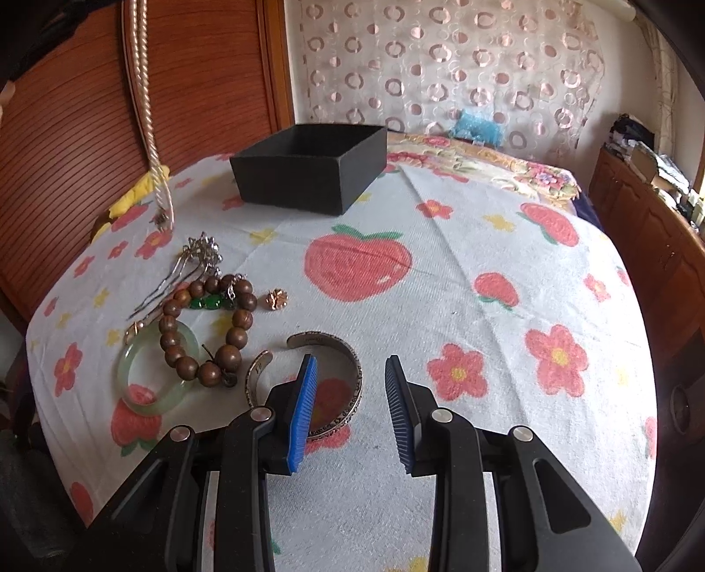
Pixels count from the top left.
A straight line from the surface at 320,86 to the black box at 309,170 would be 221 cm long.
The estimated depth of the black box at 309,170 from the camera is 21 cm.
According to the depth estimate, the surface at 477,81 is 128 cm from the camera.
